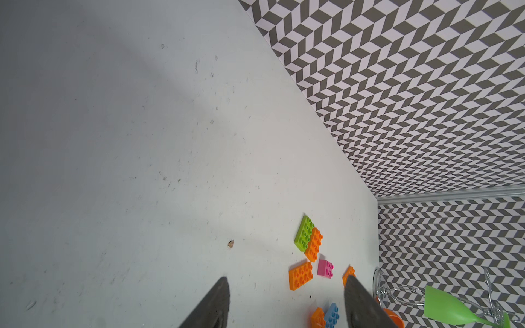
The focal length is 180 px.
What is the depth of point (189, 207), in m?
0.223
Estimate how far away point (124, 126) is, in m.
0.183
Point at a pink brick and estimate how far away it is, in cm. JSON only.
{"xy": [325, 267], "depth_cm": 41.6}
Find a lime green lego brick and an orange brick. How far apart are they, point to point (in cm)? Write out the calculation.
Lime green lego brick: at (301, 240), depth ~ 37.4 cm
Orange brick: at (299, 275), depth ~ 35.5 cm
Gap across the image ~ 5.6 cm
Depth gap = 37.4 - 35.5 = 1.9 cm
Total distance = sqrt(gap across the image**2 + depth gap**2) = sqrt(5.6**2 + 1.9**2) = 5.9 cm
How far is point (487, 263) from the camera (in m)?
0.667
